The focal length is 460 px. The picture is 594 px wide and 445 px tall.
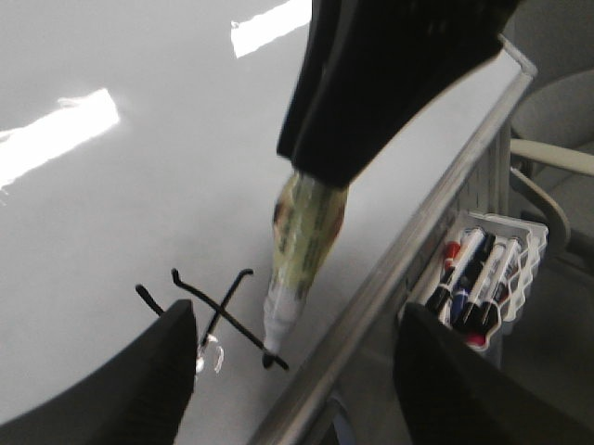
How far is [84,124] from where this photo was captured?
0.787ft

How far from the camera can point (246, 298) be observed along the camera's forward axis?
0.244 meters

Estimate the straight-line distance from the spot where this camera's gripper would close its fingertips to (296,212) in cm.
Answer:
5.4

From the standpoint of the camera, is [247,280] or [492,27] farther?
[247,280]

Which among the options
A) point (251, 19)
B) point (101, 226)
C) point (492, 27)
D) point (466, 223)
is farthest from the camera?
point (466, 223)

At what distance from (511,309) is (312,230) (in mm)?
421

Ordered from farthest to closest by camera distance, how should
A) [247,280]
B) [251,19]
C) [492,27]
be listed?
[251,19] > [247,280] > [492,27]

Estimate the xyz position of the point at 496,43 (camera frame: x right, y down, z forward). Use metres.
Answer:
(0.059, -0.048, 0.138)

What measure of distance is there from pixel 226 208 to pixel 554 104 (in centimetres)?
98.3

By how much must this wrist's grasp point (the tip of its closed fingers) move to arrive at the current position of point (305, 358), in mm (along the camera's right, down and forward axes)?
(5, 50, 130)

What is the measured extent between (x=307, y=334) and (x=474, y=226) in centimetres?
38.0

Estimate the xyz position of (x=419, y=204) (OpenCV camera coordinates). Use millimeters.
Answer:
(93, 0, 350)

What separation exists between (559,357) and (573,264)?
35.3 centimetres

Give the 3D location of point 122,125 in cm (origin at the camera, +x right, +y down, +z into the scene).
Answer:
(-9.5, -4.3, 25.0)

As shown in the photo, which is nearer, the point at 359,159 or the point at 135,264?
the point at 359,159

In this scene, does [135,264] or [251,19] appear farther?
[251,19]

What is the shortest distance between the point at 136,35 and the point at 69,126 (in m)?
0.080

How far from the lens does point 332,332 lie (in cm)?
26.2

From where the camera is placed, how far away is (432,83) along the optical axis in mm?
135

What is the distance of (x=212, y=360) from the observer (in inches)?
8.70

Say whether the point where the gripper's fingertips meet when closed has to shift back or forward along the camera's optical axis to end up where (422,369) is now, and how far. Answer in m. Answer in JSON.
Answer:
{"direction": "back", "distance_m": 0.022}

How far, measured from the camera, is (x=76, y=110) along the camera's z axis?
24.1 cm

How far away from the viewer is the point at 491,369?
0.085 m

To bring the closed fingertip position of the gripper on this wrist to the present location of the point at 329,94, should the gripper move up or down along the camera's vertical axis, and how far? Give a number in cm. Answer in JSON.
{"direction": "up", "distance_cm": 6.5}

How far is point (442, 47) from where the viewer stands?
0.420 ft

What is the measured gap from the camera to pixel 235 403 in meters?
0.218

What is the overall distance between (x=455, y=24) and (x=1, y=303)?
0.646ft
